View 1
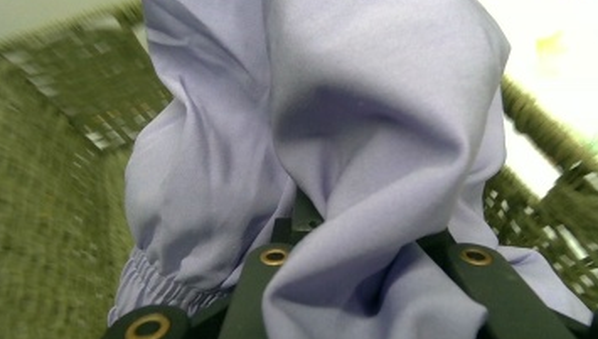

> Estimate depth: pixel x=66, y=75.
That's 277 millimetres.
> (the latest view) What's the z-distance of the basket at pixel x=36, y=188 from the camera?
231 millimetres from the camera.
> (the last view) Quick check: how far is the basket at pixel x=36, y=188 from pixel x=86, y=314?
Around 83 millimetres.
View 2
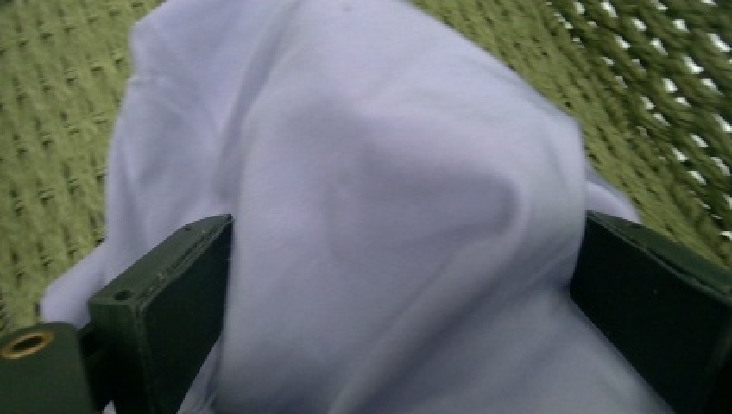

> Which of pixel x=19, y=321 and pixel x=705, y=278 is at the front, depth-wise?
Pixel x=705, y=278, it seems.
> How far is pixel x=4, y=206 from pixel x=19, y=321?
Somewhere around 48 millimetres.
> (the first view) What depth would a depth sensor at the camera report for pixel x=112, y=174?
It's roughly 322 millimetres from the lens.
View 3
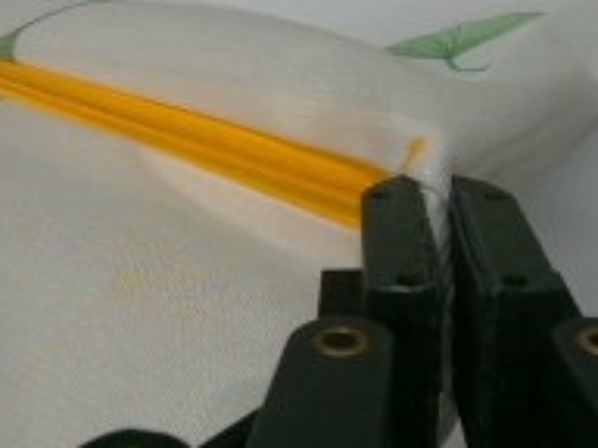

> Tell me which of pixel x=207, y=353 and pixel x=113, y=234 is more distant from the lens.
I think pixel x=113, y=234.
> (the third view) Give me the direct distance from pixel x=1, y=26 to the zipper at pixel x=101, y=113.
roughly 46 millimetres
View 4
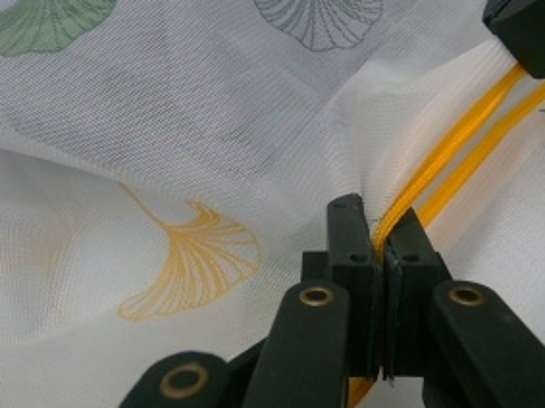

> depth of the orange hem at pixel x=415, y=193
That's 94 millimetres.
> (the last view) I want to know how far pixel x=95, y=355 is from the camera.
I'd say 123 millimetres.
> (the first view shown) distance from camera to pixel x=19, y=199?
The depth is 212 millimetres.
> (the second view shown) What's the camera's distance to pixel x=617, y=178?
Maybe 145 millimetres.
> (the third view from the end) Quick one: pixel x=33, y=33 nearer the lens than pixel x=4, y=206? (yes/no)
No
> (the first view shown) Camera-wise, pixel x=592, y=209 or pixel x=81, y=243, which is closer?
That would be pixel x=592, y=209.
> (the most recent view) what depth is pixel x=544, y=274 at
106 millimetres from the camera.
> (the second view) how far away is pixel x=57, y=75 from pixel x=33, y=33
The distance is about 27 millimetres.
